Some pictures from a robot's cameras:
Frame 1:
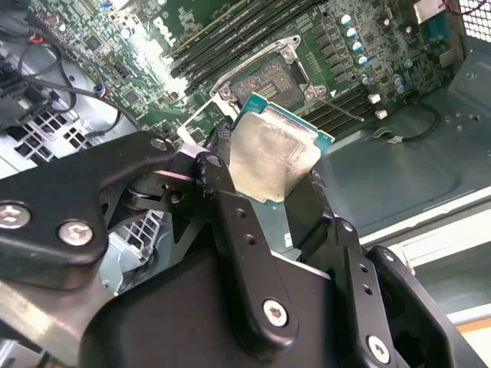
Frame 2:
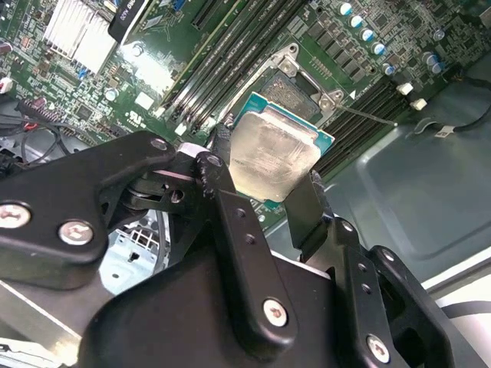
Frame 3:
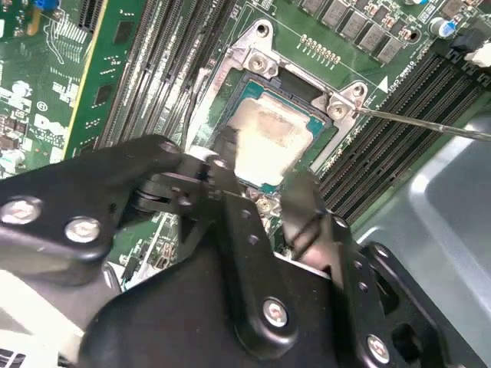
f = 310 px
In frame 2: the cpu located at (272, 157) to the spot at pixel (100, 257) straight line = 9.7 cm
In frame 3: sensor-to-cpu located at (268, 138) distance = 15.9 cm
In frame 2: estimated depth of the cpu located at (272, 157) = 14.4 cm
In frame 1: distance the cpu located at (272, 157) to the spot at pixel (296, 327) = 9.2 cm
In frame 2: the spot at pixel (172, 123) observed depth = 26.0 cm
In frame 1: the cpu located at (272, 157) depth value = 14.4 cm
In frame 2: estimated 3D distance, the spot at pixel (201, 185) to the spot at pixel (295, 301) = 4.7 cm
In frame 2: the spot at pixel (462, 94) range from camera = 23.8 cm
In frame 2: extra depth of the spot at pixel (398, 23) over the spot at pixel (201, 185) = 12.7 cm
